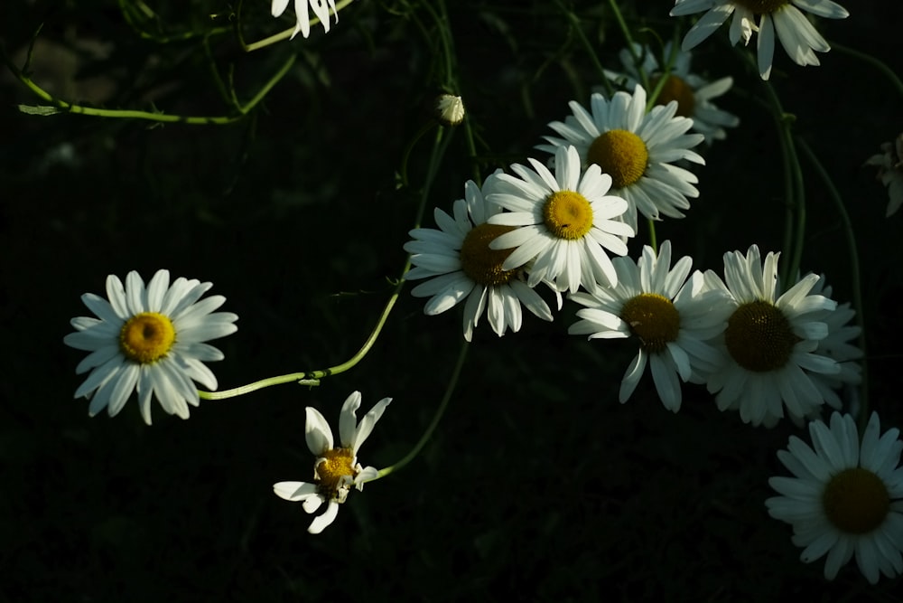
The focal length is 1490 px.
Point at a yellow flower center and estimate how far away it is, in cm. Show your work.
Pixel: (759, 336)
Endpoints: (738, 307), (782, 366)
Size in pixels = sqrt((782 - 738)^2 + (366 - 307)^2) = 74 px
True size: about 2.2 cm
Depth = focal length * true size / size in pixels = 1490 * 2.2 / 74 = 44.3 cm
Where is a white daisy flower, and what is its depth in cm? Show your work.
Pixel: (768, 343)
Endpoints: (758, 247), (776, 422)
Size in pixels = sqrt((776 - 758)^2 + (422 - 247)^2) = 176 px
True size: about 5.2 cm
Depth = focal length * true size / size in pixels = 1490 * 5.2 / 176 = 44.0 cm
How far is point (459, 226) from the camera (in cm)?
44.2
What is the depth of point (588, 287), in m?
0.429
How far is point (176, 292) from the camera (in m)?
0.437
